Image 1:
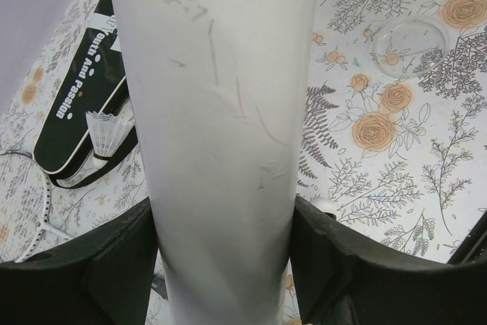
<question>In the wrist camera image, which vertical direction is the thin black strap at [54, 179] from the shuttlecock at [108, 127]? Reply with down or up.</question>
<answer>Down</answer>
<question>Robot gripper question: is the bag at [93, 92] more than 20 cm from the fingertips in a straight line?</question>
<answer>Yes</answer>
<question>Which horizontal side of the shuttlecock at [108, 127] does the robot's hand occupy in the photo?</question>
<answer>Right</answer>
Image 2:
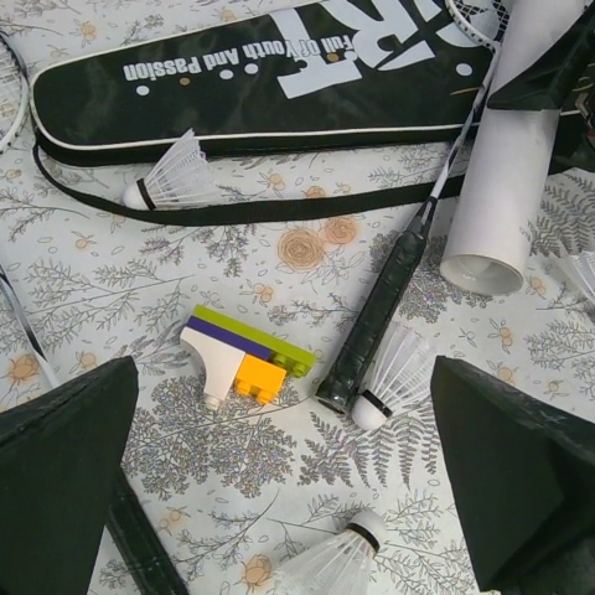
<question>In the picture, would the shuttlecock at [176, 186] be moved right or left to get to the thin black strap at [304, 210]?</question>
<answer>Right</answer>
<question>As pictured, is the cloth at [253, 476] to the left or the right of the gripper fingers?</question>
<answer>Left</answer>
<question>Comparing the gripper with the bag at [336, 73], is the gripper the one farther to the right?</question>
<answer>No</answer>
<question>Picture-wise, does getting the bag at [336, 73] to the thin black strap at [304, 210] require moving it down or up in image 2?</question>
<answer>Down</answer>
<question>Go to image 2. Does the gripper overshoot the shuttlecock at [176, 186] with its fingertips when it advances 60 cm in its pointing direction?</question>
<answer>Yes</answer>
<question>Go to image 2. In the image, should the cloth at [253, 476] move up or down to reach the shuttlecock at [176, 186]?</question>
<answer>Up</answer>
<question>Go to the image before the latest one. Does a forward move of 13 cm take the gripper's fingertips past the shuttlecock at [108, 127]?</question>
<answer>No</answer>
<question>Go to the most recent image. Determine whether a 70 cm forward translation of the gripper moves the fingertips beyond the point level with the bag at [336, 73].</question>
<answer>Yes</answer>
